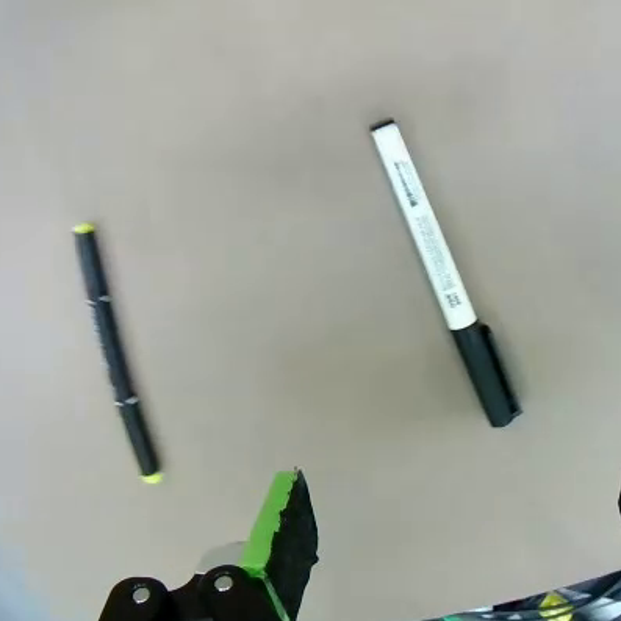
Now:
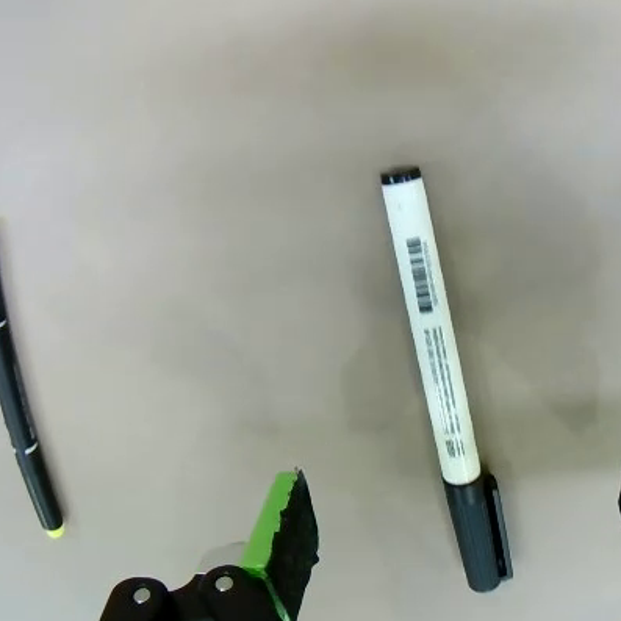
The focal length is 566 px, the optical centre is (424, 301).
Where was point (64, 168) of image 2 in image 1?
[151, 168]
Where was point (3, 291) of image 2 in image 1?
[105, 275]
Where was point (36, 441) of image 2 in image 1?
[136, 396]
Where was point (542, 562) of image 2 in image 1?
[545, 401]
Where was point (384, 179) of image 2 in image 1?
[372, 128]
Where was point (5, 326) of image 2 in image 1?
[108, 300]
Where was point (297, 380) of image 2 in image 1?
[338, 281]
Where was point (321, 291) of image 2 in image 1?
[345, 212]
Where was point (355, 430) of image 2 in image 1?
[384, 311]
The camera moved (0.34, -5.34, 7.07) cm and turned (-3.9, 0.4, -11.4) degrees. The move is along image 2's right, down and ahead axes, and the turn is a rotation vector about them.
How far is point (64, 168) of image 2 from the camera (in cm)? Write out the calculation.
In image 1: (151, 168)
Lens distortion: too large to triangulate
Estimated depth ≈ 13.9 cm
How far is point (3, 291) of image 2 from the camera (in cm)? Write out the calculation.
In image 1: (105, 275)
Lens distortion: too large to triangulate
Estimated depth ≈ 15.6 cm
